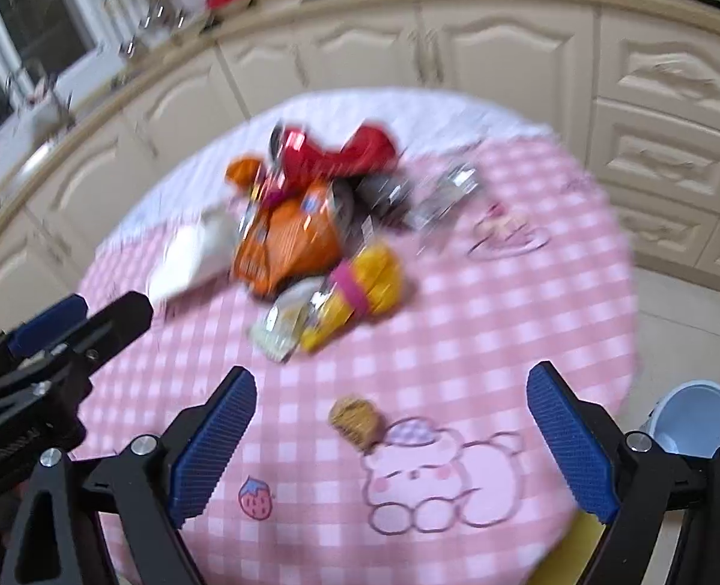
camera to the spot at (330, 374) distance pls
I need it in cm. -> 21.7
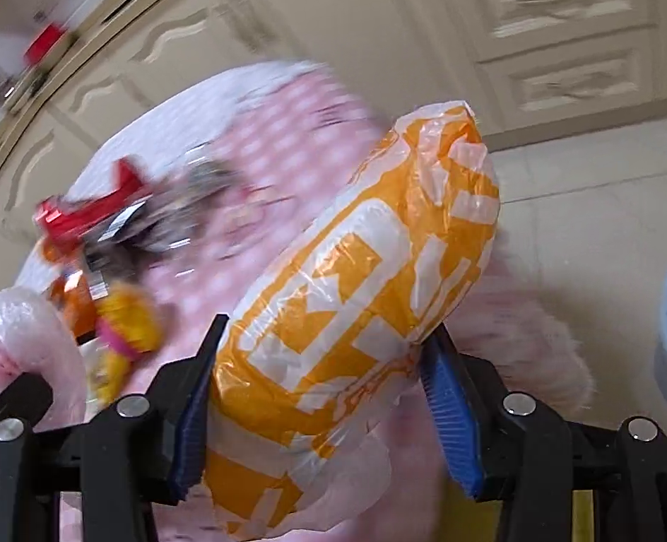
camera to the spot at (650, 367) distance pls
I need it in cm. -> 64.4
